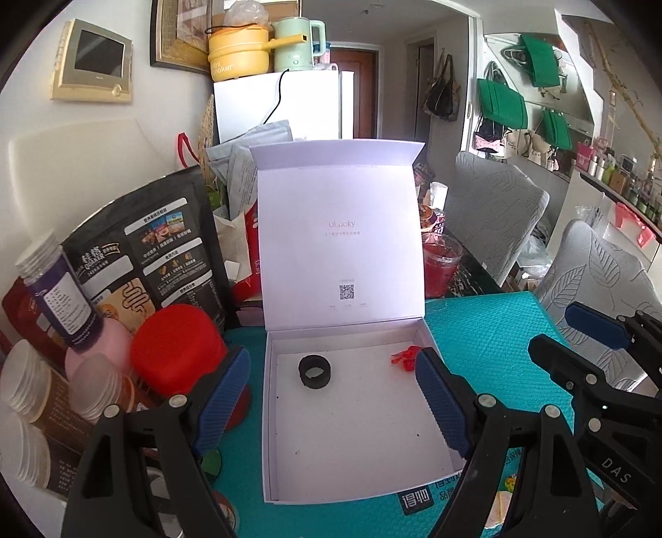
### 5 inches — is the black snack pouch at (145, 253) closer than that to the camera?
no

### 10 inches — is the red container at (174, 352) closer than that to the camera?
yes

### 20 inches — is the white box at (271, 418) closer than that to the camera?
yes

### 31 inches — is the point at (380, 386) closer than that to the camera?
yes

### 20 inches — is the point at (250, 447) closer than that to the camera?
yes

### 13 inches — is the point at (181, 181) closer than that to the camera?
yes

